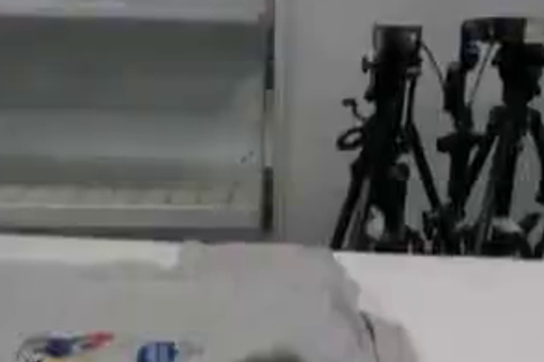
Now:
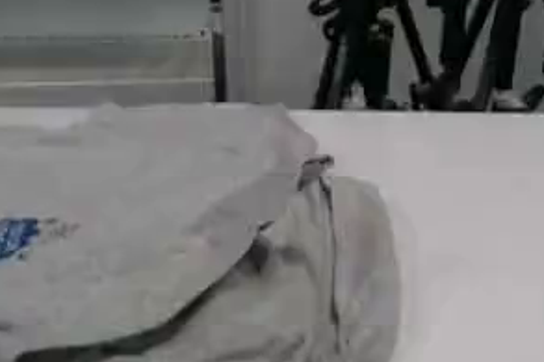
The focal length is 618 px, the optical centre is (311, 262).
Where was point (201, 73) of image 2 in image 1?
[248, 199]
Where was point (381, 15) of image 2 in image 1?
[399, 160]
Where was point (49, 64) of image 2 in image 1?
[117, 184]
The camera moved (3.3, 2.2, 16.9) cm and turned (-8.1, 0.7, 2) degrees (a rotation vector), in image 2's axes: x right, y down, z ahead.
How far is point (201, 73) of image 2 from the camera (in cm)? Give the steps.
Match in image 1: (248, 199)
Lens distortion: small
Without the rotation = (248, 199) rotated by (8.1, -0.7, -2) degrees = (235, 111)
Shift in y = 111 − 73 = 38 px
Pixels from centre = 111 − 262 = -151 px
Depth = (focal length × move down − pixels from centre × move ahead) / shift = (618 × 2.2 − (-151) × 16.9) / 38 = (1359.6 − (-2551.9)) / 38 = 3911.5 / 38 = 102.9 cm
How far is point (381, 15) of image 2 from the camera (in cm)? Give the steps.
Match in image 1: (399, 160)
Lens distortion: small
Without the rotation = (399, 160) rotated by (8.1, -0.7, -2) degrees = (389, 65)
Shift in y = 65 − 15 = 50 px
Pixels from centre = 65 − 262 = -197 px
Depth = (focal length × move down − pixels from centre × move ahead) / shift = (618 × 2.2 − (-197) × 16.9) / 50 = (1359.6 − (-3329.3)) / 50 = 4688.9 / 50 = 93.8 cm
